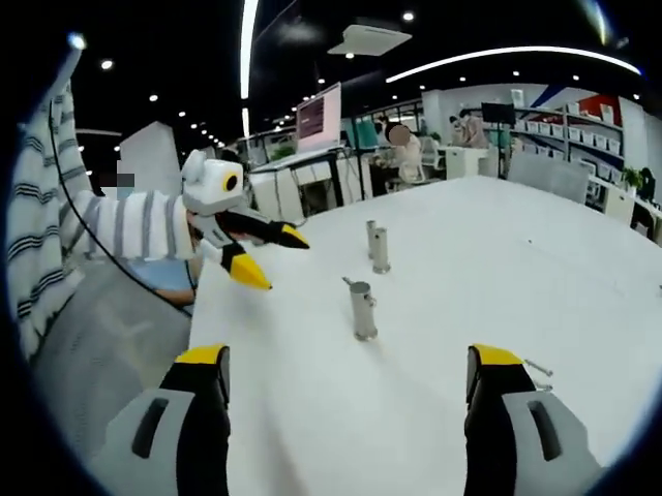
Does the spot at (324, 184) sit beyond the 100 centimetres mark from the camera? yes
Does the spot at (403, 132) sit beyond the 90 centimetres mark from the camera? yes
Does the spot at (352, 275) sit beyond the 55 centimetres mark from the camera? no
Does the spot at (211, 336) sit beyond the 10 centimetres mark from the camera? yes
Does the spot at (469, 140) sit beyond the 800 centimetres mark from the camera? no
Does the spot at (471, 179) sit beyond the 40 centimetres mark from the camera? yes
